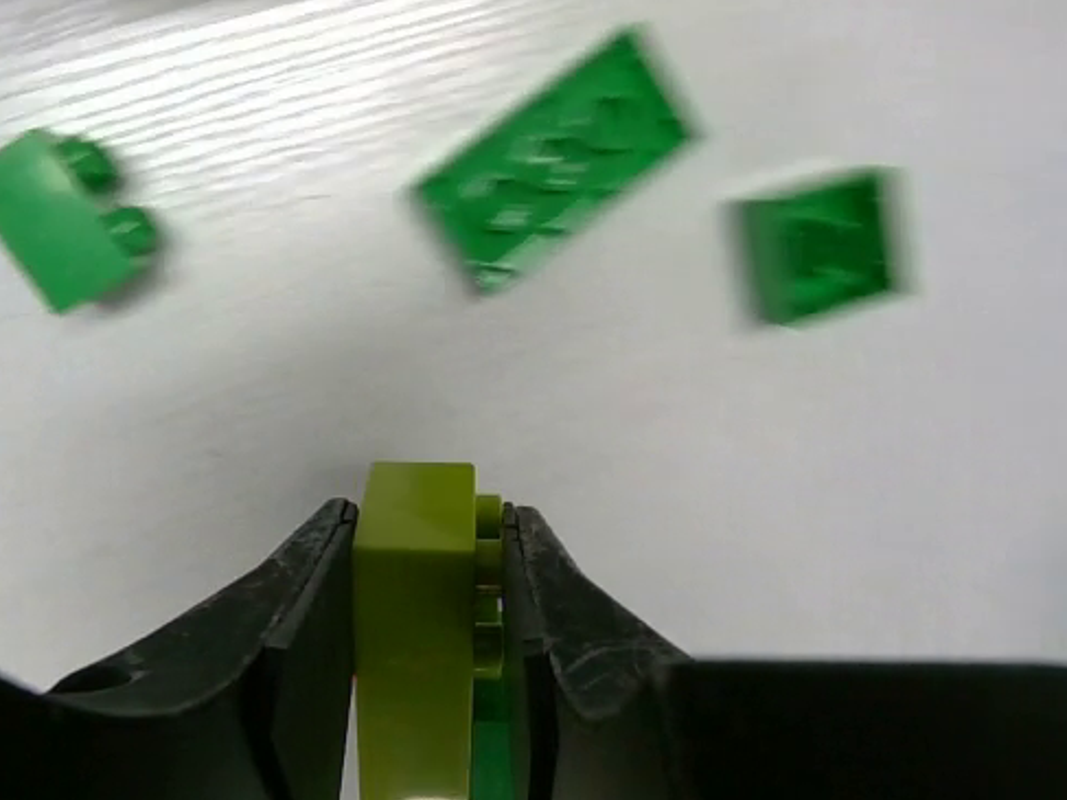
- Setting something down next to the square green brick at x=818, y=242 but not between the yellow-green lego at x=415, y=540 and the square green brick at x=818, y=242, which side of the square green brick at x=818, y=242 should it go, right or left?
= right
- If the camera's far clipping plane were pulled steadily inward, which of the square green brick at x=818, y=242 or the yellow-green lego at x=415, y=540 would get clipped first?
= the square green brick
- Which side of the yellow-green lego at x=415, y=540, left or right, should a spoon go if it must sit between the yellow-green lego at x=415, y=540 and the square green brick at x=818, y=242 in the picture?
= right
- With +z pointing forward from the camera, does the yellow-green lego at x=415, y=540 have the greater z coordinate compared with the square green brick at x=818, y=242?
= no
